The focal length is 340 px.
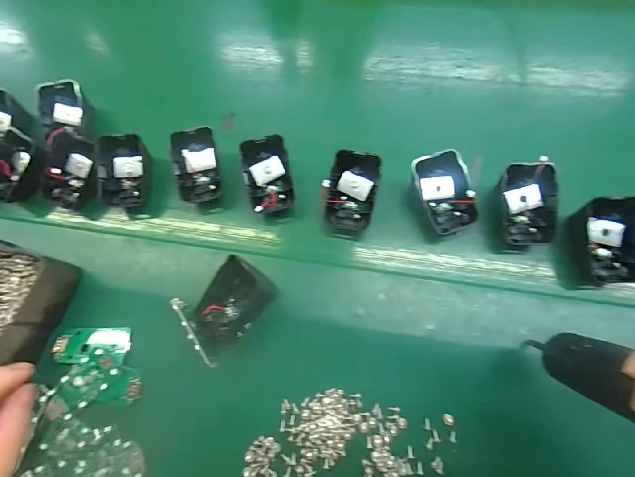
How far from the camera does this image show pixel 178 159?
1.094 ft

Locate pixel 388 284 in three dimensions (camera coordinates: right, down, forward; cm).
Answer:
(6.2, 4.0, 30.0)

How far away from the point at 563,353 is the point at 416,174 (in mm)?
169

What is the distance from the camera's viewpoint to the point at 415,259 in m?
0.313

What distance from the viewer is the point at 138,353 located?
0.298 m

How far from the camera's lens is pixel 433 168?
30.5 cm

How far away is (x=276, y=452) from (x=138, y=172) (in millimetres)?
275

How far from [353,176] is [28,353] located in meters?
0.316

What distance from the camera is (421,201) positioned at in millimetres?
305

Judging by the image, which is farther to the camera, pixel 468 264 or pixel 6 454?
pixel 468 264

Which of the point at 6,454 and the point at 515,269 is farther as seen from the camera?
the point at 515,269

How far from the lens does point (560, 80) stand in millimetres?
359

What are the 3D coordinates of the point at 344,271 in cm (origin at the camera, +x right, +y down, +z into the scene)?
(2.5, 3.0, 30.9)

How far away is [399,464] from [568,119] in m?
0.641

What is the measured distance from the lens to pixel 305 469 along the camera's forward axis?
26.2 cm

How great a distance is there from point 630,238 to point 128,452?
17.49 inches

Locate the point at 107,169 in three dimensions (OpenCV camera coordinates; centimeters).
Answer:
(-20.7, -6.8, 33.9)

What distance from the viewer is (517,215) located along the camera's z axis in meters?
0.304

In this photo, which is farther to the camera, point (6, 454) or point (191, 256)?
point (191, 256)

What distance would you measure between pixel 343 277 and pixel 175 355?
0.164 metres

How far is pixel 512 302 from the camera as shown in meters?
0.290
